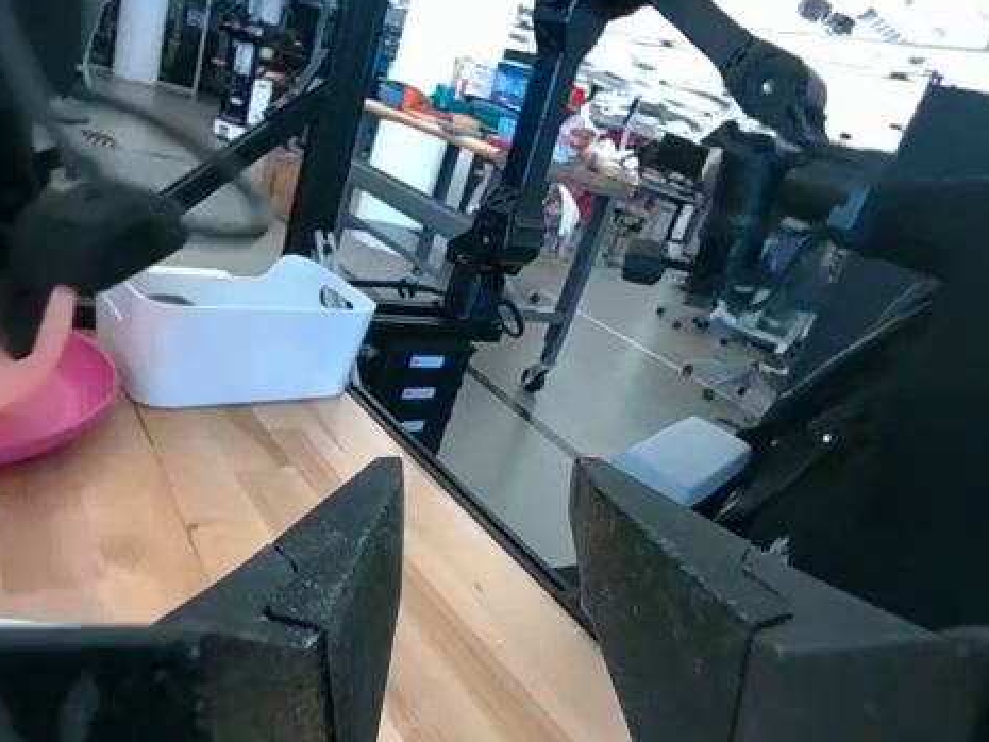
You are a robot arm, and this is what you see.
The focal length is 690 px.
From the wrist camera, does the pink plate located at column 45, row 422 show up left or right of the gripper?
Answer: left
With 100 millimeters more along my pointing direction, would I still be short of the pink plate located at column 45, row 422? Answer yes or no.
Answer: yes
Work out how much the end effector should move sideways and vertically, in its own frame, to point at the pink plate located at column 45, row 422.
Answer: left by 241 millimeters, down by 118 millimeters
